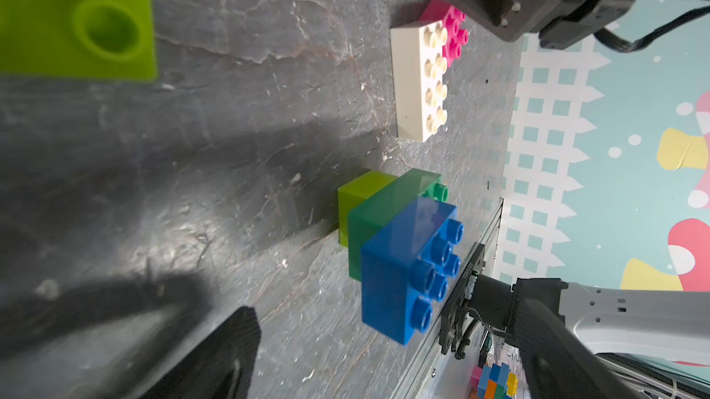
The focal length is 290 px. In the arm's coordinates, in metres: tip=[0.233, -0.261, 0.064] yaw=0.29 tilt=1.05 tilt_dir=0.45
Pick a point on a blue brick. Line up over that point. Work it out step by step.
Blue brick: at (409, 258)
Spot straight below the gripper: (276, 269)
Error right in the picture ≈ 0.017 m
Error up in the picture ≈ 0.014 m
Picture right, in the arm's axes = (cos(yaw), sin(yaw)) = (cos(0.29), sin(0.29)) = (0.958, 0.286)
Picture up, in the arm's axes = (-sin(yaw), cos(yaw)) = (-0.286, 0.958)
Move = error right * picture right + error up * picture up = 0.017 * (0.958, 0.286) + 0.014 * (-0.286, 0.958) = (0.012, 0.018) m
Target = tip + move = (0.233, -0.261) + (0.012, 0.018) = (0.245, -0.243) m
Length of the move = sqrt(0.012^2 + 0.018^2) = 0.022 m
Lined up before the move (within 0.02 m)? 0.022 >= 0.02, so no
